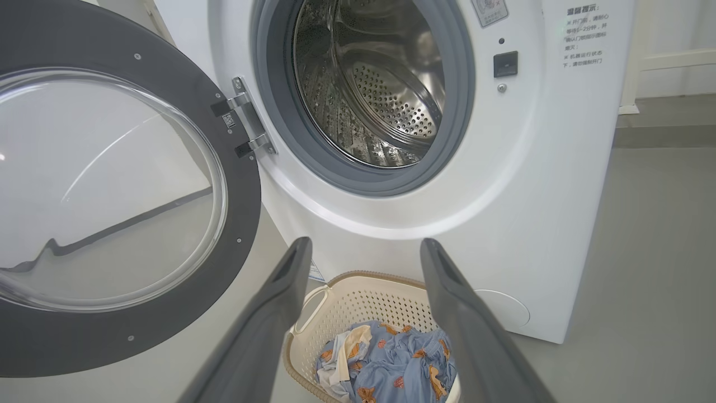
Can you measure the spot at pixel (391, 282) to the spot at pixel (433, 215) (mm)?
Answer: Around 169 mm.
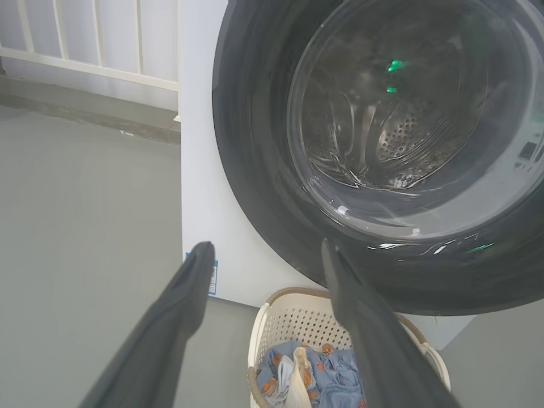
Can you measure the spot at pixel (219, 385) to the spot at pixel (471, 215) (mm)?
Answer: Around 502 mm.
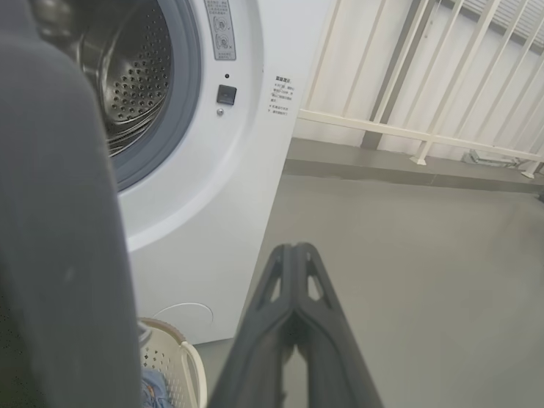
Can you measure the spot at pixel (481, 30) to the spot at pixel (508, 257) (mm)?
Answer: Around 881 mm.
